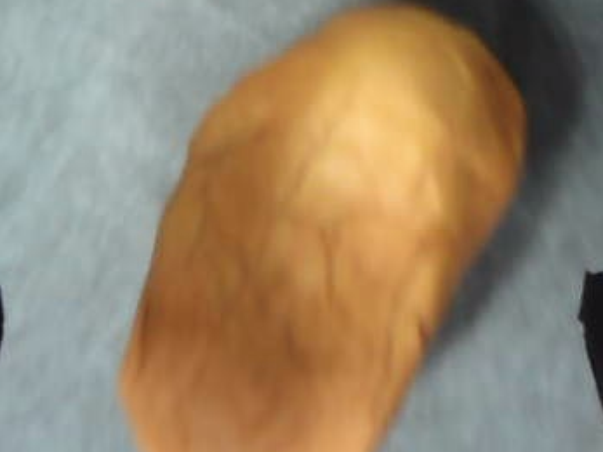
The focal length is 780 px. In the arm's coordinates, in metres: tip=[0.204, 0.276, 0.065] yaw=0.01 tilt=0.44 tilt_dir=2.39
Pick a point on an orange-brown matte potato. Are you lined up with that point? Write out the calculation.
Orange-brown matte potato: at (351, 174)
Spot straight below the gripper: (296, 304)
Gap right in the image ~ 0.010 m
Gap up in the image ~ 0.023 m
Image right, in the arm's axes = (cos(yaw), sin(yaw)) = (cos(0.01), sin(0.01)) = (1.000, 0.010)
Image up, in the arm's axes = (-sin(yaw), cos(yaw)) = (-0.010, 1.000)
Move = gap right * image right + gap up * image up = 0.010 * (1.000, 0.010) + 0.023 * (-0.010, 1.000) = (0.010, 0.023) m
New position = tip + move = (0.204, 0.276) + (0.010, 0.023) = (0.214, 0.299) m
Distance to move = sqrt(0.010**2 + 0.023**2) = 0.025 m
Lined up (within 0.02 m)? 0.025 >= 0.02, so no
